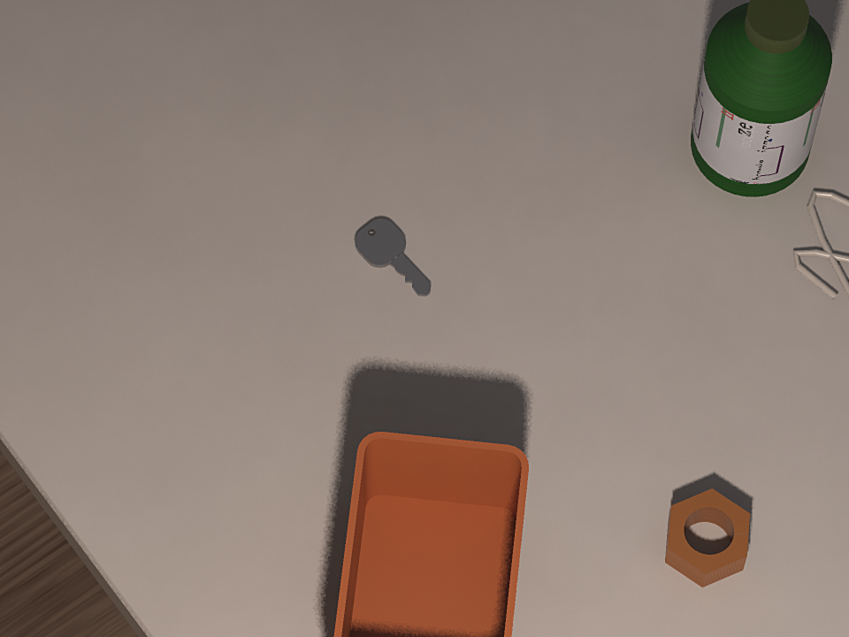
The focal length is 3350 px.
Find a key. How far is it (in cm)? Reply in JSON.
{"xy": [389, 252], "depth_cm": 170.6}
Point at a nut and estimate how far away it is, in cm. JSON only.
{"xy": [715, 514], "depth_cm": 164.0}
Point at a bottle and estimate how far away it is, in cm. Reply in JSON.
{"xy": [760, 96], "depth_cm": 163.4}
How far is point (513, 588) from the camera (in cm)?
155.5
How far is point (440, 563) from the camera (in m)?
1.639
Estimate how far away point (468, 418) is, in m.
1.673
